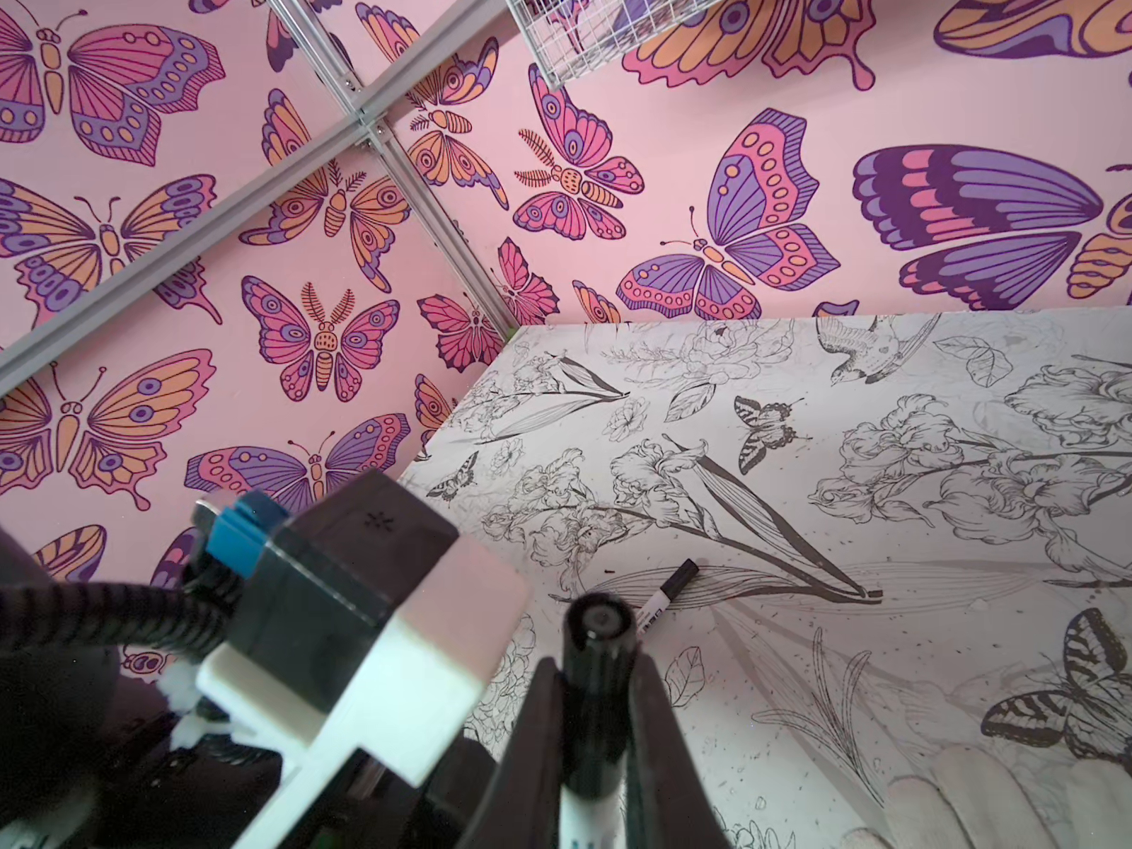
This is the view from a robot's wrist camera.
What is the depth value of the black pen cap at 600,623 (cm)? 7.9 cm
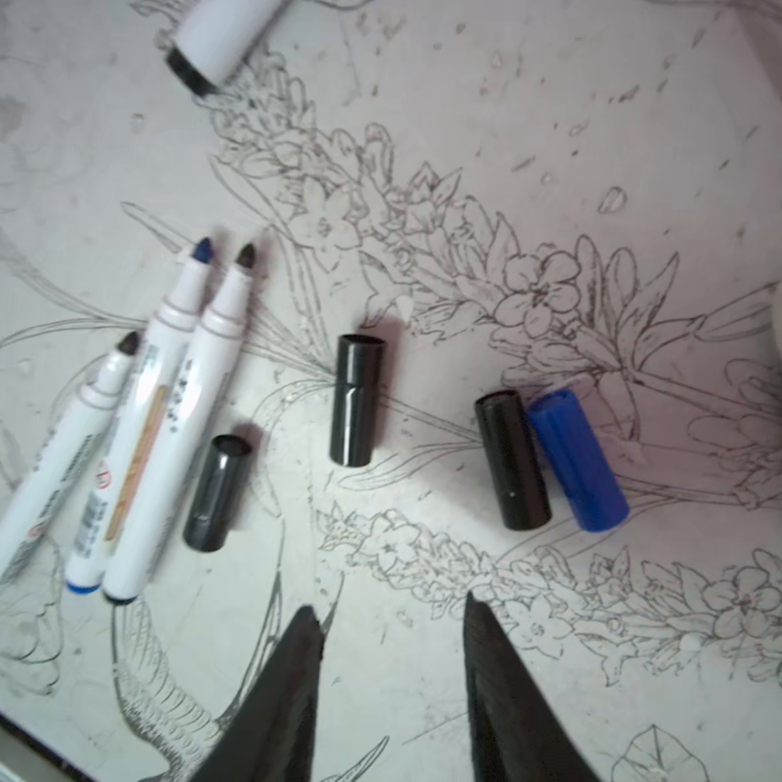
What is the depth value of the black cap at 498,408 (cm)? 11.4 cm
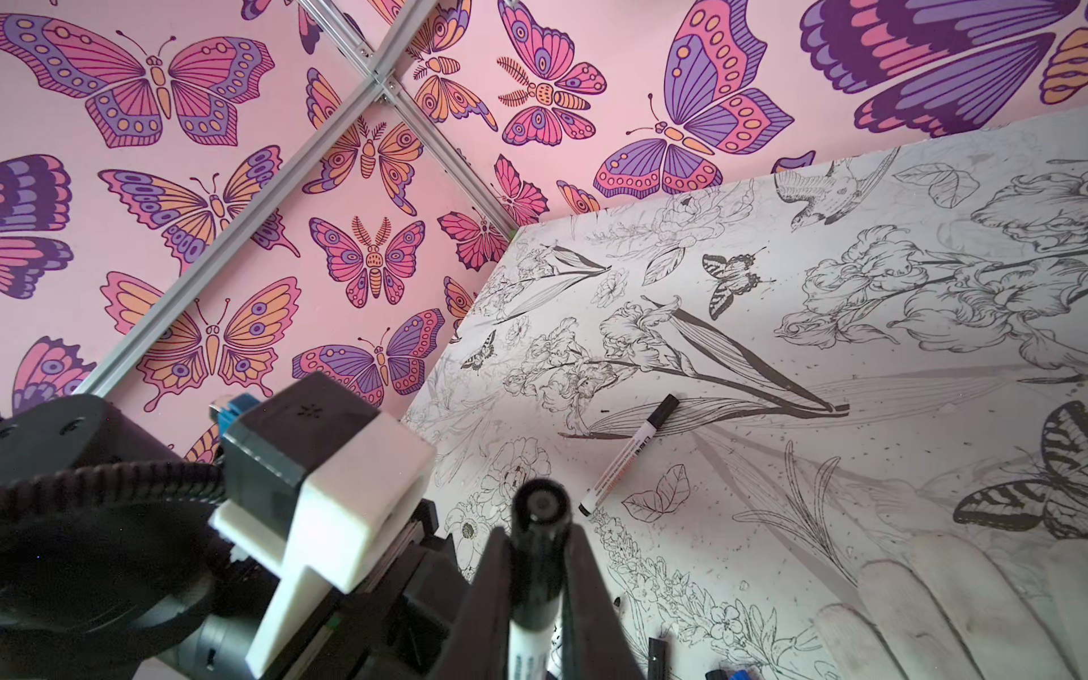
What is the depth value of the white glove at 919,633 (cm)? 20.4 cm
